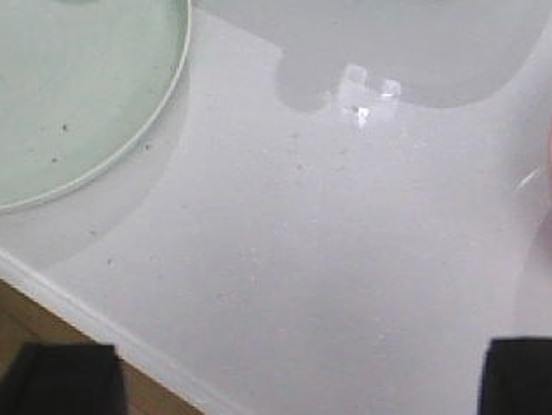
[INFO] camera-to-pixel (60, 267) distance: 36.2 cm
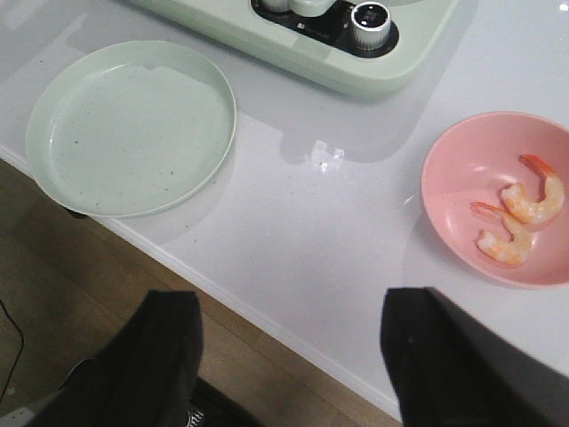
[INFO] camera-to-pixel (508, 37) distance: 43.9 cm
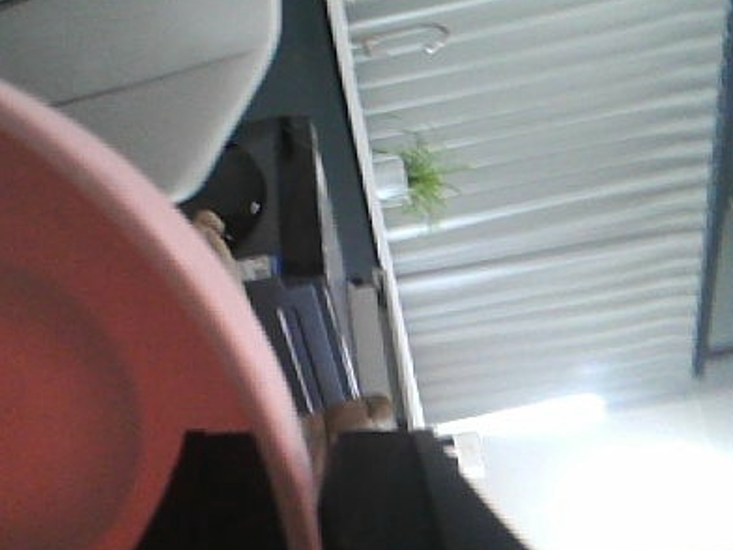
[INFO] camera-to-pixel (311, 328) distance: 187.7 cm
